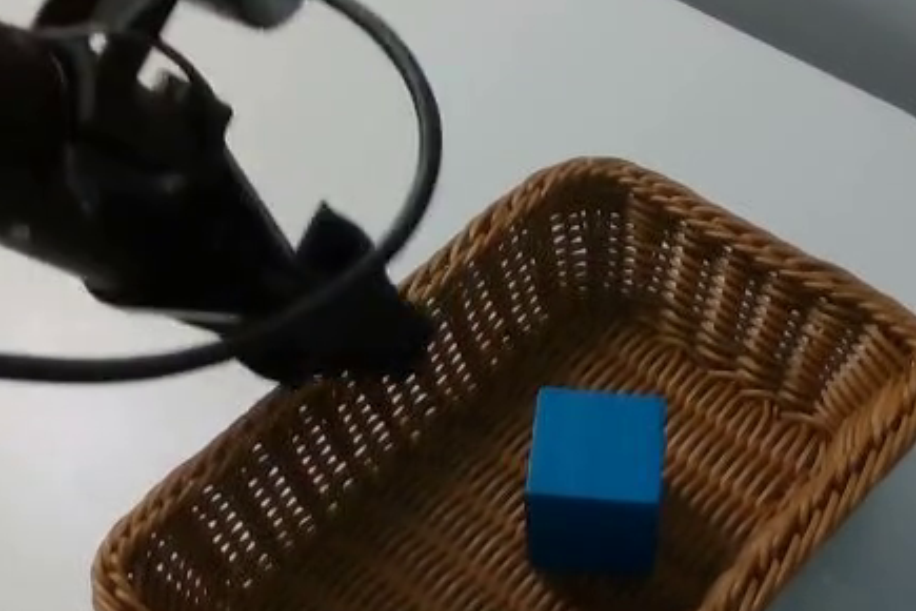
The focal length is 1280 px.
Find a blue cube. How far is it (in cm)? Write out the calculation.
Location: (599, 443)
Edge pixels: (586, 572), (602, 392)
Size in the image = √((602 - 586)² + (572 - 392)²) = 181 px
Physical size ≈ 7.1 cm
Depth = focal length · physical size / size in the image = 1280 · 7.1 / 181 = 50.2 cm
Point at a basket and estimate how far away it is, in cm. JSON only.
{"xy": [327, 588], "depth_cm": 51.4}
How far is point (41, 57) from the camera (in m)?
0.33
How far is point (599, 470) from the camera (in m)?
0.47
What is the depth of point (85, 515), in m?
0.55
